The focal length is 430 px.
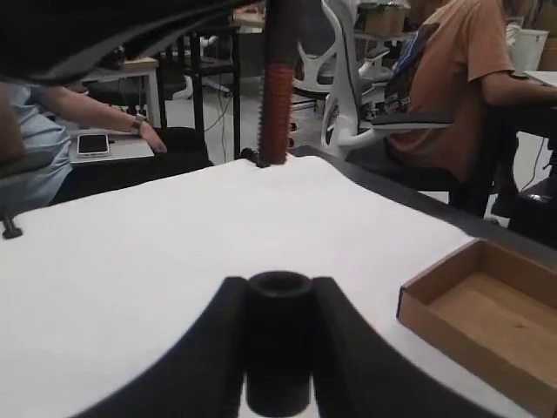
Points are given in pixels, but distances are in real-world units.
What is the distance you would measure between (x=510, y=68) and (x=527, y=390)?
1238 mm

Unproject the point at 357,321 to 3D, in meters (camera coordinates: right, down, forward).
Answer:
(0.017, 0.028, 0.091)

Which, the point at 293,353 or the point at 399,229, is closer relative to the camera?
the point at 293,353

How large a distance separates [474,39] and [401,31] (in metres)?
2.089

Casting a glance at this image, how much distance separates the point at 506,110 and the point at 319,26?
4.916 ft

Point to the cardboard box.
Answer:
(435, 309)

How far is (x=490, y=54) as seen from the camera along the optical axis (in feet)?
4.411

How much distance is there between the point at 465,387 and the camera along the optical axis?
1.201 ft

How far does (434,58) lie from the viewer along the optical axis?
144.3 centimetres

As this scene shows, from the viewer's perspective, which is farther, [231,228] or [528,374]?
[231,228]

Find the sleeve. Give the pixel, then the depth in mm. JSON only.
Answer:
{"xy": [278, 340], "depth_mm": 102}

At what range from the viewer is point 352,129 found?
5.146ft

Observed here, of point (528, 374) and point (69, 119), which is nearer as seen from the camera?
point (528, 374)

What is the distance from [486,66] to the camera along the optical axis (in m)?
1.340

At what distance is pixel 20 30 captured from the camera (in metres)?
0.113

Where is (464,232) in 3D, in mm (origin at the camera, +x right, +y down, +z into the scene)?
(262, 59, 602)

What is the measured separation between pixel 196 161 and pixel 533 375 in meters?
1.037

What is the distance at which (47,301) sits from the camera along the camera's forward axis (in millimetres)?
447

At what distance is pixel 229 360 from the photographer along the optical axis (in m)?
0.082
